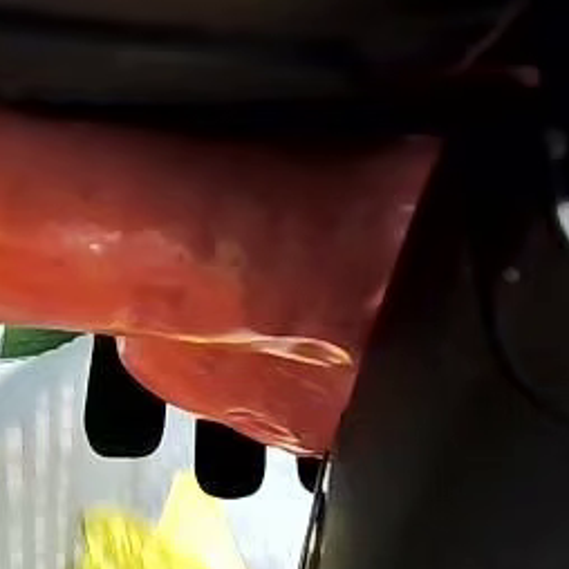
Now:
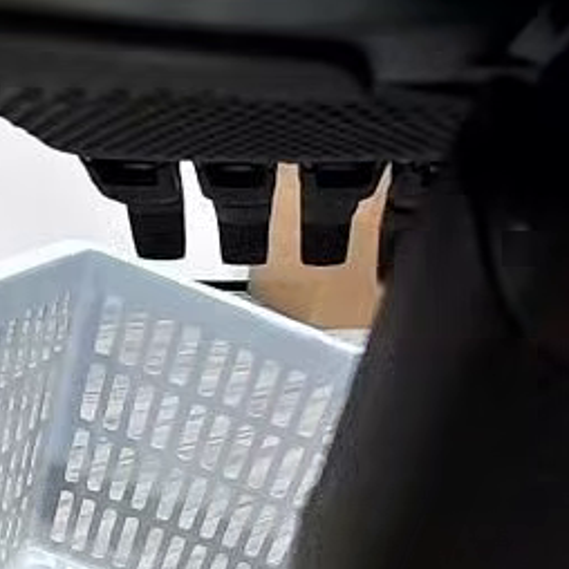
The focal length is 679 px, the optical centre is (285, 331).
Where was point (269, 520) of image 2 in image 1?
hidden
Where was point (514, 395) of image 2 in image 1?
on the gripper
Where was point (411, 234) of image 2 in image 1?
on the gripper
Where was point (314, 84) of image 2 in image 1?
on the gripper
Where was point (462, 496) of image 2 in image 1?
on the gripper
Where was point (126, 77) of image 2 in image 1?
on the gripper
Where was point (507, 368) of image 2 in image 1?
on the gripper
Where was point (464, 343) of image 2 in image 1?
on the gripper
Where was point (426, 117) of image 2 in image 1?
on the gripper
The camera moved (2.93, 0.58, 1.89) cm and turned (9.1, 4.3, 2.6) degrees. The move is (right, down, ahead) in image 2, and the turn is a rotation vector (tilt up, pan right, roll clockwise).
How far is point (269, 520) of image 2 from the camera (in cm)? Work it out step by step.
In image 1: hidden, so can't triangulate
Estimated depth ≈ 40.7 cm
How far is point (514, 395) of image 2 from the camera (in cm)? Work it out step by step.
In image 1: it moves with the camera, so can't triangulate
Estimated depth ≈ 6.1 cm
